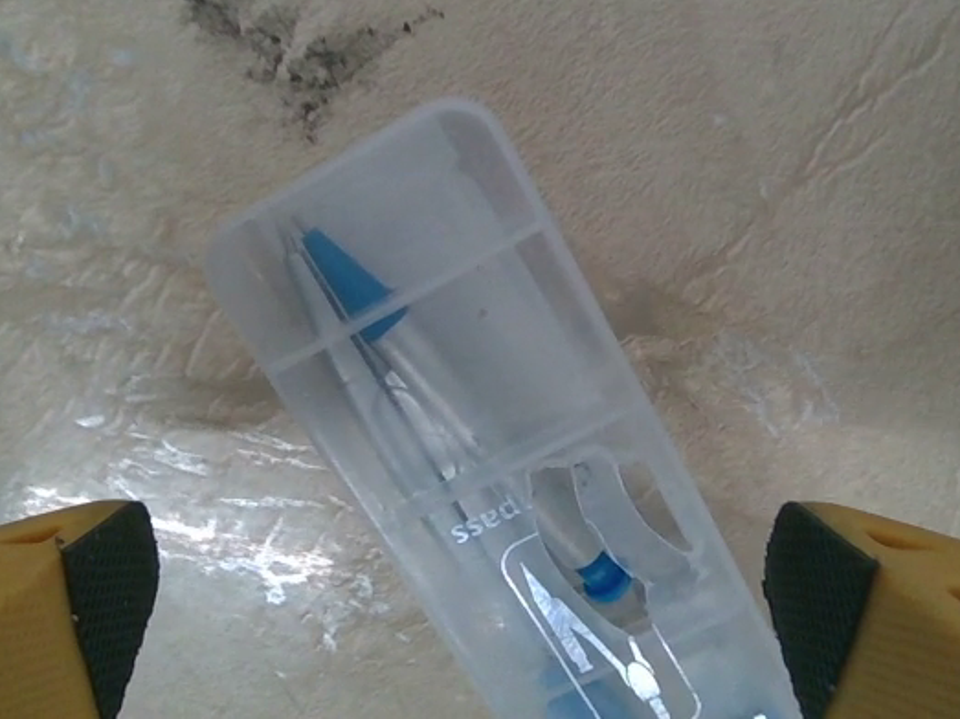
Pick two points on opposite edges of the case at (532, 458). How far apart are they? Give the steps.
Physical span ≈ 4.7 cm
Edges: (386, 544), (644, 393)
Span in pixels = √((644 − 386)² + (544 − 393)²) = 299 px
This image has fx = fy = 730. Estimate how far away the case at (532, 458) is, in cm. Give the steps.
Distance = focal length × physical span / span in pixels = 730 × 4.7 / 299 = 11.5 cm
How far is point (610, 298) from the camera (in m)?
0.105
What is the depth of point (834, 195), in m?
0.102
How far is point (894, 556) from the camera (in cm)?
7.4
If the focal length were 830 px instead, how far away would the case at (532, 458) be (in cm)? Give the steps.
Distance = focal length × physical span / span in pixels = 830 × 4.7 / 299 = 13.0 cm
